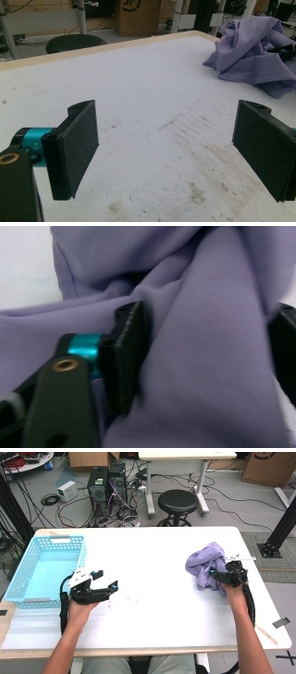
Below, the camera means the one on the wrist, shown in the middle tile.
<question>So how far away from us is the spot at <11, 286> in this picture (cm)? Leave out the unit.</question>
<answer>19.3</answer>
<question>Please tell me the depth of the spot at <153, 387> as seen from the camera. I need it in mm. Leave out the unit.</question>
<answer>82</answer>
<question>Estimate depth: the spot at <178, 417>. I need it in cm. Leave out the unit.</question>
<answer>7.4</answer>
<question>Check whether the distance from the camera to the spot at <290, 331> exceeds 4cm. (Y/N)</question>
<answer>Y</answer>
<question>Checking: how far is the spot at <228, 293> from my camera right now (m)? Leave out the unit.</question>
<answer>0.080</answer>
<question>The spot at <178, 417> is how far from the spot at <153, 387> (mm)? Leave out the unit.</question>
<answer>14</answer>
